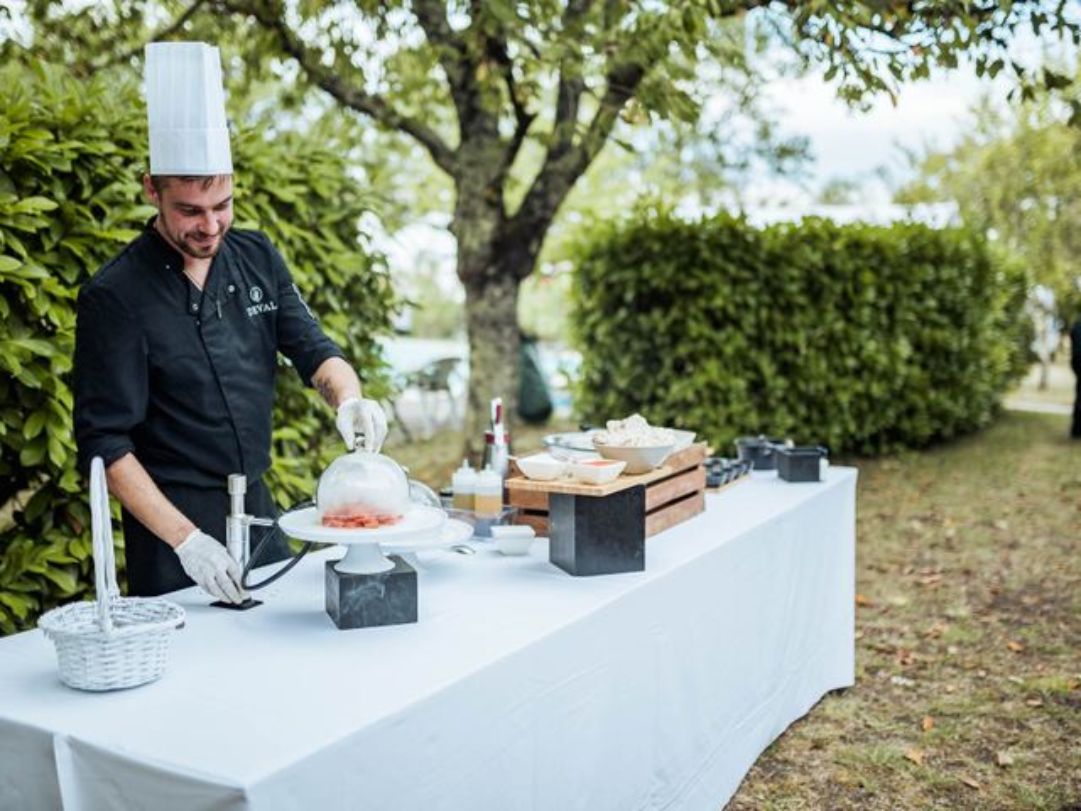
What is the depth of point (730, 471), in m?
3.822
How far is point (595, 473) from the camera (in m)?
2.639
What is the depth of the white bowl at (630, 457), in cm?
287.1
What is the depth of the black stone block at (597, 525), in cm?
260.0
